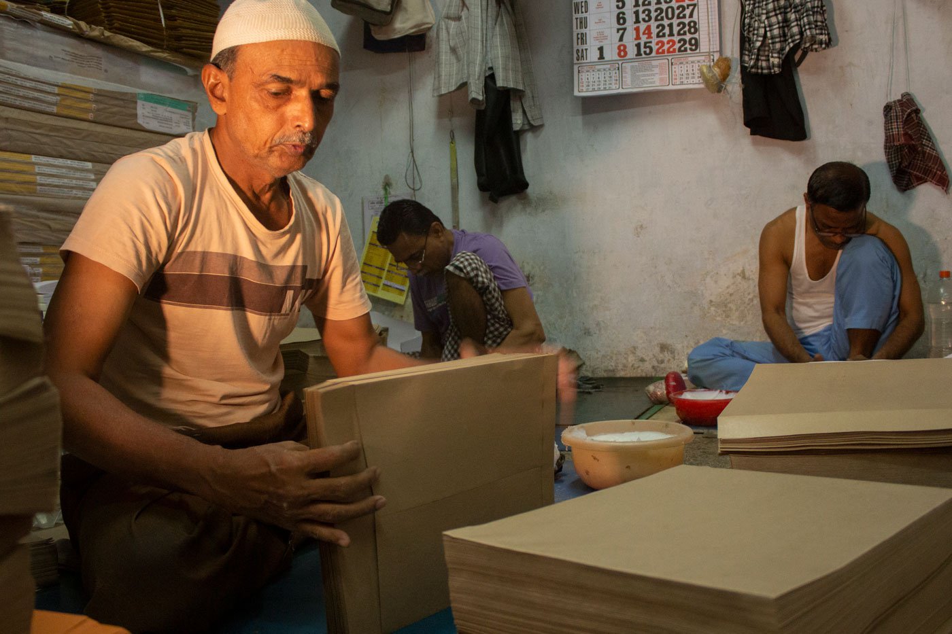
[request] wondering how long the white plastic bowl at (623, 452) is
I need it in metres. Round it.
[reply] 0.23 m.
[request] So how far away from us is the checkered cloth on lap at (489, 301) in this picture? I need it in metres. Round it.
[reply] 3.10 m.
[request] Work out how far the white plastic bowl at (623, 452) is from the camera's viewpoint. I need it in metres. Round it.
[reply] 2.09 m.
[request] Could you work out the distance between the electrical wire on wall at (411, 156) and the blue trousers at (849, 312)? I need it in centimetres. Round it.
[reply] 185 cm.
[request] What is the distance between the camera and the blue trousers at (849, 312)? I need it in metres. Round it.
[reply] 3.28 m.
